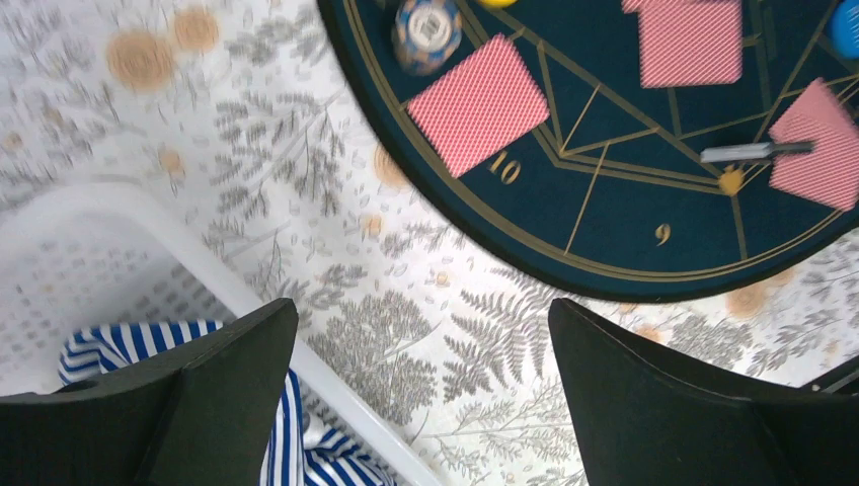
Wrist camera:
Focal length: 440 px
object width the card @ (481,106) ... 9.1 centimetres
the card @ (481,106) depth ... 32.1 centimetres
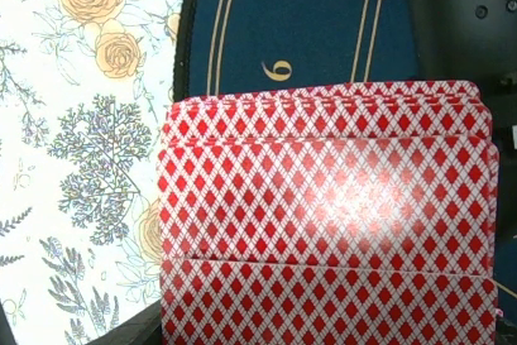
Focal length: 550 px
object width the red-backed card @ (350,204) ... 2.4 centimetres
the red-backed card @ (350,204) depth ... 10.2 centimetres
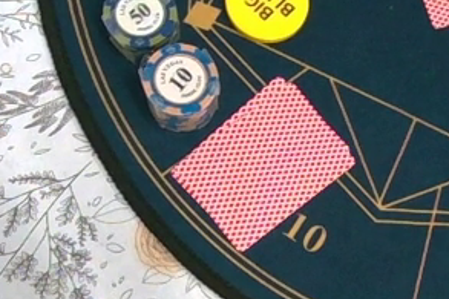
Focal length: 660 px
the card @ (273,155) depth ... 38.8 centimetres
